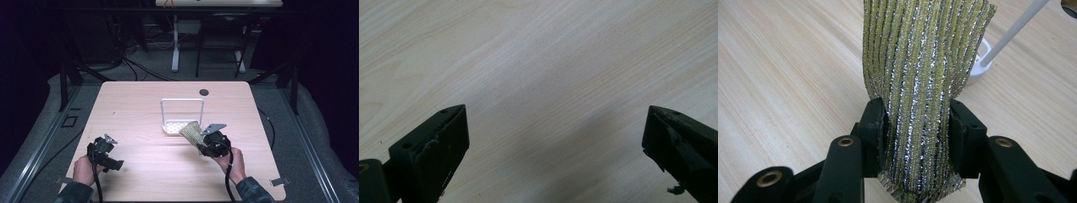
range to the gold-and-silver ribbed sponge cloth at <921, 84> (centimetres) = 7.9
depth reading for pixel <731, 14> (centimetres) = 22.7
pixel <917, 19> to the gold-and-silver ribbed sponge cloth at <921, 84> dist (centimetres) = 2.7
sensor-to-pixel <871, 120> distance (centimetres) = 7.7
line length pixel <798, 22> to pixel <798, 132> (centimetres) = 14.1
